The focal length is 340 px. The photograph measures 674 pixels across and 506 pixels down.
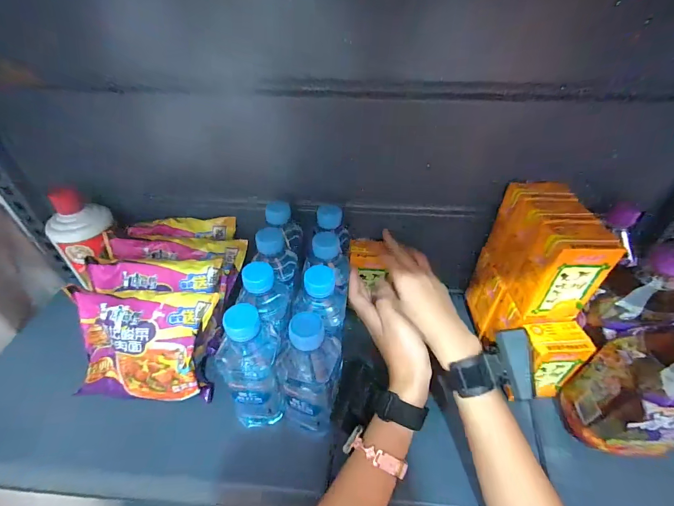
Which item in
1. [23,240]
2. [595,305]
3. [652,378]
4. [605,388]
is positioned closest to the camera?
[652,378]

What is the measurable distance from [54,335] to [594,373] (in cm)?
71.4

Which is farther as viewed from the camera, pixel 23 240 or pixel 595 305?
pixel 23 240

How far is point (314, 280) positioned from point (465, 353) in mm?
176

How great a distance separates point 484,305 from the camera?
486mm

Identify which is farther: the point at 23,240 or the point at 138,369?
the point at 23,240

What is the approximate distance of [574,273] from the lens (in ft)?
1.16

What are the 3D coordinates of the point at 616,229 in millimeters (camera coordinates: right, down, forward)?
(351, -30, 422)

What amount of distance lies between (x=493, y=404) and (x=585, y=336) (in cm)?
13.9

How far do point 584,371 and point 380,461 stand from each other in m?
0.26

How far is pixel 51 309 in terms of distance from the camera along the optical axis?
1.648ft

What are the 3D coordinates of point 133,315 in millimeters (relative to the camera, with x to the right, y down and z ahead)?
(-237, 73, 390)

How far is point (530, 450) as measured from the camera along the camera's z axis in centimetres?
32.6

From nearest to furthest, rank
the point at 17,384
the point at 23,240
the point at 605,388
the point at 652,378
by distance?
the point at 652,378, the point at 605,388, the point at 17,384, the point at 23,240

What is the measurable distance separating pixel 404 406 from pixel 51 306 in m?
0.53

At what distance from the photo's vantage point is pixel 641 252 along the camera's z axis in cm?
45.2

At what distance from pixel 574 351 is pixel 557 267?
0.346ft

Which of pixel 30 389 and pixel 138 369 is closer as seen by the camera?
pixel 138 369

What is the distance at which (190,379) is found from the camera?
40.0 centimetres

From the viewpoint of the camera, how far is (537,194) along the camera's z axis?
39.0 cm

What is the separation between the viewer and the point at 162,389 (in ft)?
1.31

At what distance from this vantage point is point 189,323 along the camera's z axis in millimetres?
397

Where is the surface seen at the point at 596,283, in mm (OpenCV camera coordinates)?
(277, 33, 358)
